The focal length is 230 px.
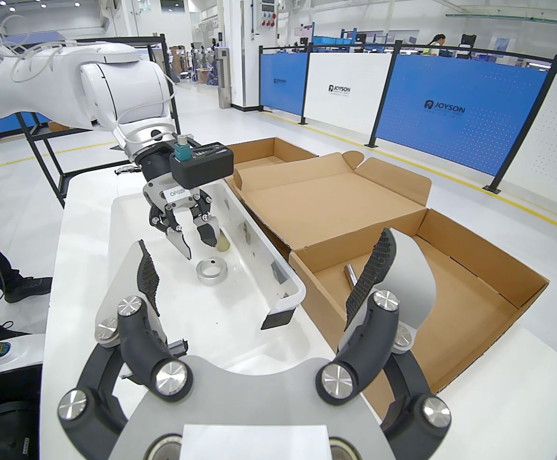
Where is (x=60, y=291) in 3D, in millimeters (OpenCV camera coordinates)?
(-346, 98, 328)

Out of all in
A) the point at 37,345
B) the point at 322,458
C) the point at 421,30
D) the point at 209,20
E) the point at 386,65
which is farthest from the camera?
the point at 209,20

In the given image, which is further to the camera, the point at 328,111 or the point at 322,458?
the point at 328,111

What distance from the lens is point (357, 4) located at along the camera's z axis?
3.738 meters

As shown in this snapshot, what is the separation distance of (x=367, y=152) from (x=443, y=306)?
287.4 centimetres

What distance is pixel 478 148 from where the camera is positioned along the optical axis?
234.6 centimetres

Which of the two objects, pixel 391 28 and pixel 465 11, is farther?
pixel 391 28

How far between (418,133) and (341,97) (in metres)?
1.193

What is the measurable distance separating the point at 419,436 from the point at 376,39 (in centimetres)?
531.1

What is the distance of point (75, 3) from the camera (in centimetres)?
373.5

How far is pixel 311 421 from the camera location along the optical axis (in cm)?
5.4

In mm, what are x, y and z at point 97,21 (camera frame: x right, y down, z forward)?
(-3794, -4370, 4065)

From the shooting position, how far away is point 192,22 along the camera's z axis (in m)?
4.519

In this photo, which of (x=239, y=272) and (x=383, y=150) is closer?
(x=239, y=272)

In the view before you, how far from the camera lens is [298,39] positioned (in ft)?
14.522

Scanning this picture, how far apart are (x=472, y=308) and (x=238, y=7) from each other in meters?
4.992

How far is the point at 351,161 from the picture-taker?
60.6cm

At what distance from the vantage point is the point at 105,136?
9.409 feet

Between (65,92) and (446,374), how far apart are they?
609 mm

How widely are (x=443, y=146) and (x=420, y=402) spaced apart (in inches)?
130.23

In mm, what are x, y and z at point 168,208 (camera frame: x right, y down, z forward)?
(-153, -29, 300)

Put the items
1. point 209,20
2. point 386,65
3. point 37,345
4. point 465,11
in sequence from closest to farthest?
1. point 37,345
2. point 386,65
3. point 465,11
4. point 209,20

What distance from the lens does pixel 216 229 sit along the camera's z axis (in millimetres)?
339
